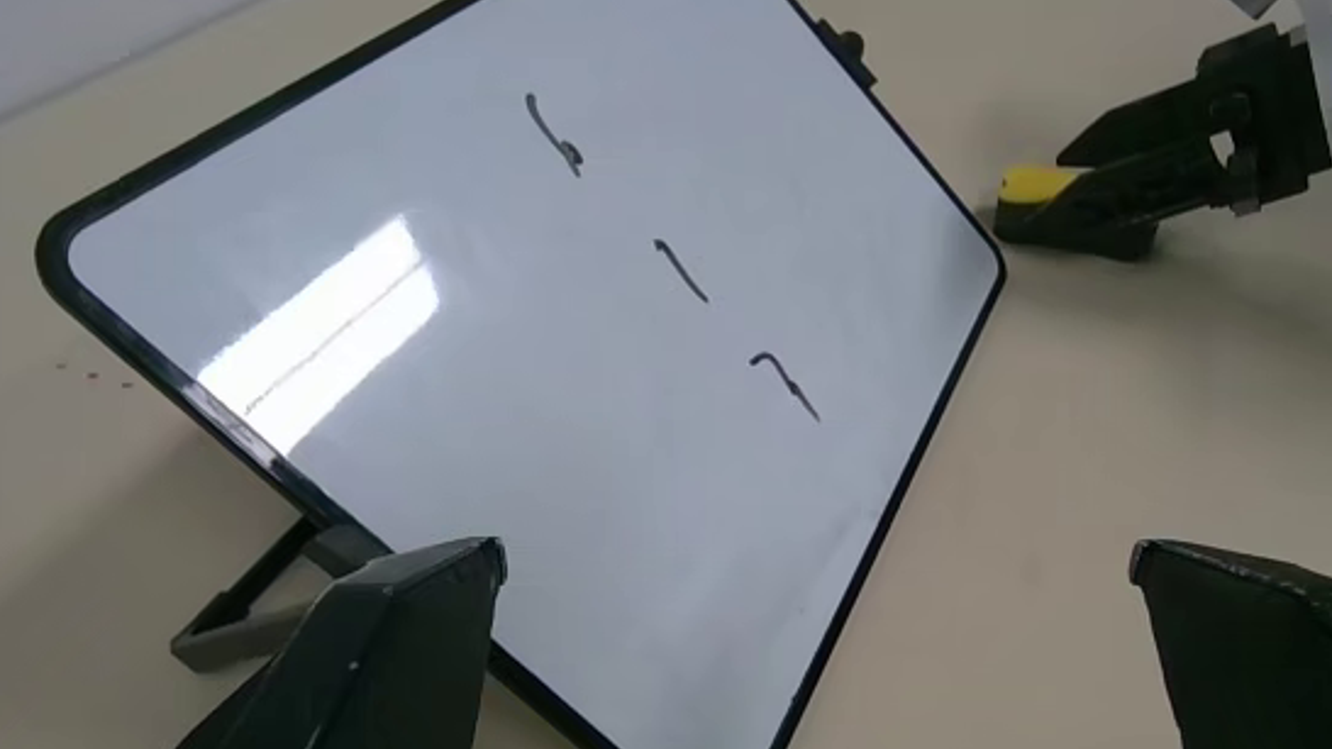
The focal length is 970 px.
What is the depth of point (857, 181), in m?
0.371
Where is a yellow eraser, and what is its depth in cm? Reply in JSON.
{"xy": [1028, 181], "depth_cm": 41.0}
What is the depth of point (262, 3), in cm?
63.0
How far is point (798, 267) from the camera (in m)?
0.335
